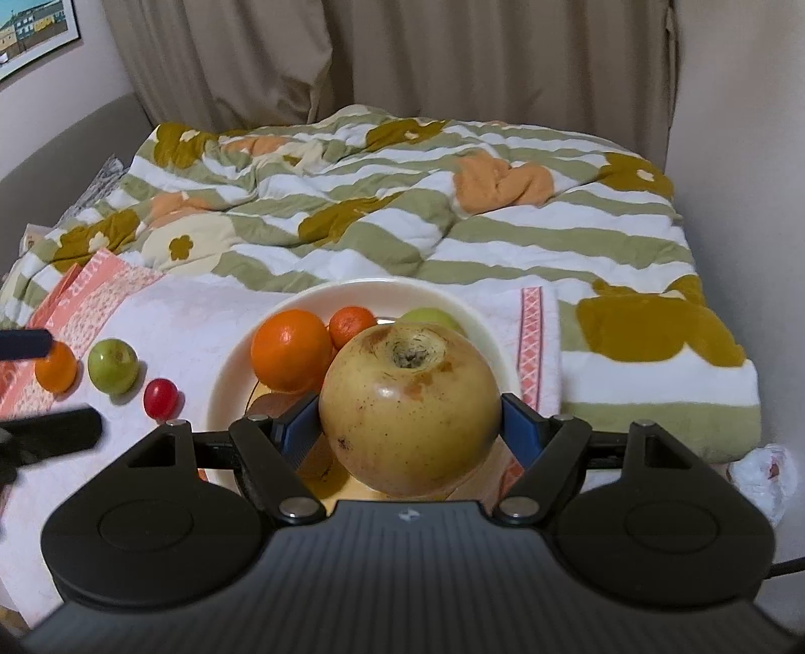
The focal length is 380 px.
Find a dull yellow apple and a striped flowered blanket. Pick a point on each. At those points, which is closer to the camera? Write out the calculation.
Dull yellow apple: pixel (409, 400), depth ≈ 10.6 cm
Striped flowered blanket: pixel (365, 191), depth ≈ 80.5 cm
Compare the depths: 10.6 < 80.5
Answer: dull yellow apple
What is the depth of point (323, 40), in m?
0.963
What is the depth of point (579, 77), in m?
0.965
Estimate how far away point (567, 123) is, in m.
1.098
